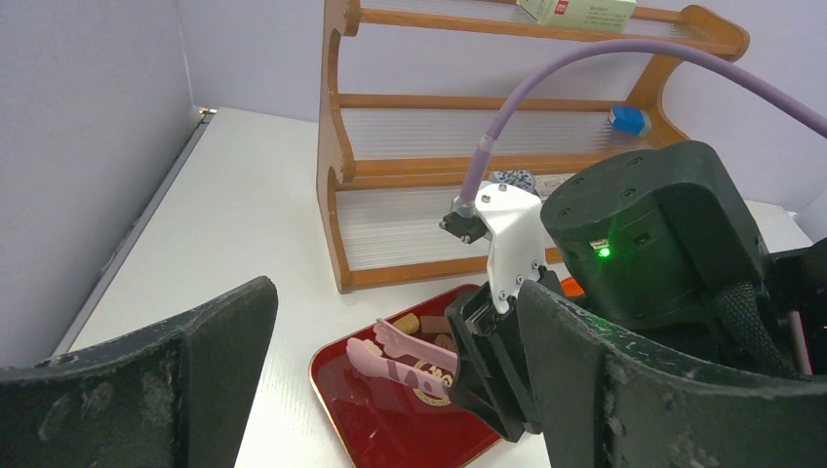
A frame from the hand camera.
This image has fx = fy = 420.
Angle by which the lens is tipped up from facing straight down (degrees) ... 44°
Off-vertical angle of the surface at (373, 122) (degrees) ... 86°
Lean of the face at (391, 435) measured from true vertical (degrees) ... 89°
